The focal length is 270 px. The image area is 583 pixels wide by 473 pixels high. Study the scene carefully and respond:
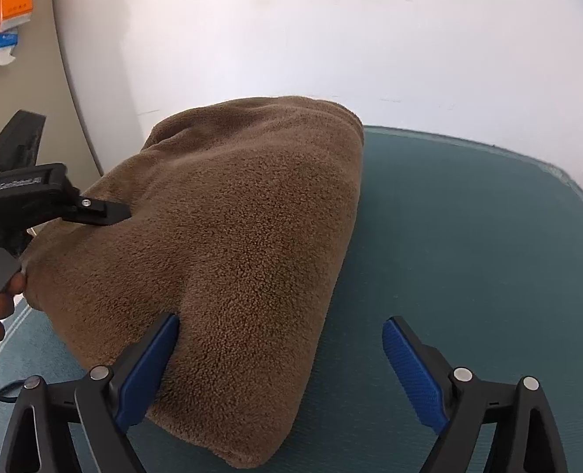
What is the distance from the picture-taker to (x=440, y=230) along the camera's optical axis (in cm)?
22.6

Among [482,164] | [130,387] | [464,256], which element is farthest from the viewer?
[482,164]

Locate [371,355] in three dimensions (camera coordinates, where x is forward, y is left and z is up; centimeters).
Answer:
(15.2, -5.1, -7.4)

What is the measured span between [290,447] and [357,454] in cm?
3.7

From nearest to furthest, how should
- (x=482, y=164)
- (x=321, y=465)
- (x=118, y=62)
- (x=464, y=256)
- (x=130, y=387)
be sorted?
(x=130, y=387), (x=321, y=465), (x=464, y=256), (x=482, y=164), (x=118, y=62)

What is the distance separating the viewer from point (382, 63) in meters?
0.359

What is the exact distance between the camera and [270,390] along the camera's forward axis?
3.53 inches

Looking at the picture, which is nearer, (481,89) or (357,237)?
(357,237)

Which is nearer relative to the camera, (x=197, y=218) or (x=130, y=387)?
(x=130, y=387)

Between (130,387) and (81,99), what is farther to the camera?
(81,99)

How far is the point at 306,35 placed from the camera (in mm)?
362

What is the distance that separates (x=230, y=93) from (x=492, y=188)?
1.546 ft

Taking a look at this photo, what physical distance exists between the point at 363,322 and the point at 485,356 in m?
0.093

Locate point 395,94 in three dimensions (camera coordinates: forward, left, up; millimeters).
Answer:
(385, -176, 238)

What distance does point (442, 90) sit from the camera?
1.155ft

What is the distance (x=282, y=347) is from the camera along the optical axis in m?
0.099

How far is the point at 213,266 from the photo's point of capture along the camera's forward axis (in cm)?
11.3

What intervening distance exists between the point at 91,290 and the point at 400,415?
0.599 feet

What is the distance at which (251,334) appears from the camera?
0.318 feet

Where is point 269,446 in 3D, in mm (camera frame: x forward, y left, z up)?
(81, 8, -81)

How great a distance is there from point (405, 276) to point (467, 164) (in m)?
0.239

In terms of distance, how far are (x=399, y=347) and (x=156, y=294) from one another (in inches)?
4.17

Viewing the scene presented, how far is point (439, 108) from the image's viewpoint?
37.2cm
